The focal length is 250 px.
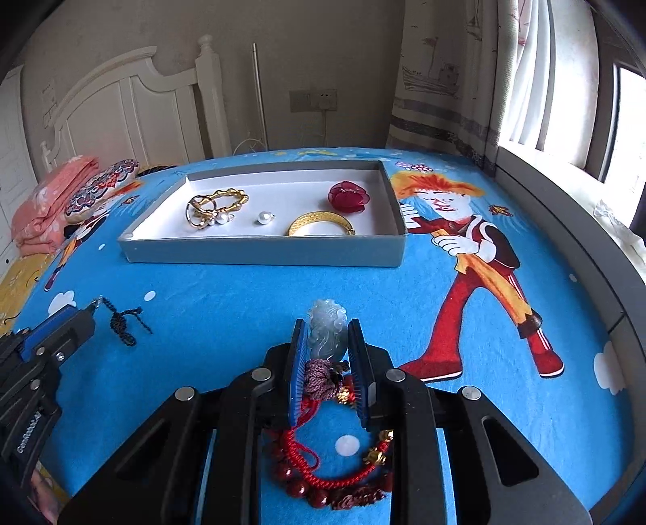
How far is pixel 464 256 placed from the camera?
0.682 ft

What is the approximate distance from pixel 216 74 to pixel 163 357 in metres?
0.977

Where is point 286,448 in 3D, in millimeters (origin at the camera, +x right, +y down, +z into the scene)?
(-18, 88, 97)

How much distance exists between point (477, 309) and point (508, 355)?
0.150 ft

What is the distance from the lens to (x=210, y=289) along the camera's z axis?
192mm

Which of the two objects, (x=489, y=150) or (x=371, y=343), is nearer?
(x=371, y=343)

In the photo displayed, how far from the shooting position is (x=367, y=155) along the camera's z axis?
1.342 feet

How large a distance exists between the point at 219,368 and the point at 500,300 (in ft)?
0.720

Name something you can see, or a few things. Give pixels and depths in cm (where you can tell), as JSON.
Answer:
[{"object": "grey tray", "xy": [263, 253], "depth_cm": 19.8}, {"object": "gold bangle", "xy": [321, 224]}, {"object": "pearl", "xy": [263, 218], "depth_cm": 24.9}, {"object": "pale jade charm", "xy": [327, 335], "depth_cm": 11.7}, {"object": "gold chain", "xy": [216, 204]}]

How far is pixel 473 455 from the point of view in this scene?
0.132ft

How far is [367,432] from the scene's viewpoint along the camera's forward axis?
11.1 cm

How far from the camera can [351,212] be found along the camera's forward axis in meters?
0.252

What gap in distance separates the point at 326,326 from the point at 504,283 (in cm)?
17.2

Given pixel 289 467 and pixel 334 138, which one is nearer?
pixel 289 467

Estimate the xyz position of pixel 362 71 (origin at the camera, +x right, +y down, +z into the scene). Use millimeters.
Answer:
(135, -703, 686)

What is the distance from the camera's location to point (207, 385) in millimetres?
132

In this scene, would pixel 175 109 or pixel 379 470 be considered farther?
pixel 175 109

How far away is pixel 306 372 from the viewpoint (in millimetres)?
107
